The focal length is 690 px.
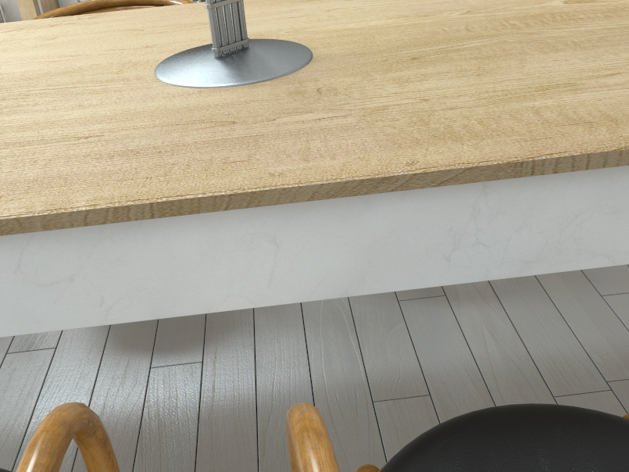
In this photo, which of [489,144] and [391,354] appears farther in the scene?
[391,354]

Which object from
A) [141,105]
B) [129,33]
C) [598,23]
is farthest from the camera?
[129,33]

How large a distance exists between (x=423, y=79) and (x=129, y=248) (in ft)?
1.60

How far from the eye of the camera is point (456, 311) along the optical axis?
1825 millimetres

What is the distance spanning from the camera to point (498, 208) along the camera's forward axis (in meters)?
0.83

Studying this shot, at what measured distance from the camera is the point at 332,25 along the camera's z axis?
1.32 m

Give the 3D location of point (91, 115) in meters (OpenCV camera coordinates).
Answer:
(-0.32, -0.17, 0.98)

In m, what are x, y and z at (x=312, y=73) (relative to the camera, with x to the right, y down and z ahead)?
(0.00, -0.25, 1.07)

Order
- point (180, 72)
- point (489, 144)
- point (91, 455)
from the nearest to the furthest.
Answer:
point (91, 455) → point (489, 144) → point (180, 72)

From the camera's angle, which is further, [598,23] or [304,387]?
[304,387]

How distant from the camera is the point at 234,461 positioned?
1447 millimetres

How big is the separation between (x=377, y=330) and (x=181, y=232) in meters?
1.05

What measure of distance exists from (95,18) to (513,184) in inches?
44.0

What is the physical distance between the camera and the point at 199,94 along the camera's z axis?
3.35 ft

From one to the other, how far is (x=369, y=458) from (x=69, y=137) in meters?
0.90

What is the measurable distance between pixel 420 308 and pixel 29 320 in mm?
1188

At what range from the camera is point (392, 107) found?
3.00 feet

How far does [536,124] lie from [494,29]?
1.45 feet

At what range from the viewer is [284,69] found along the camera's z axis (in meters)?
1.08

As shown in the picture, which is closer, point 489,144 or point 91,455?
point 91,455

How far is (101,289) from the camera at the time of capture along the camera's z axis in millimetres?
835

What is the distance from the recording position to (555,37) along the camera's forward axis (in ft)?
3.70

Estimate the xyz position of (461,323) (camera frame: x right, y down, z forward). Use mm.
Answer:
(376, 223, 1782)
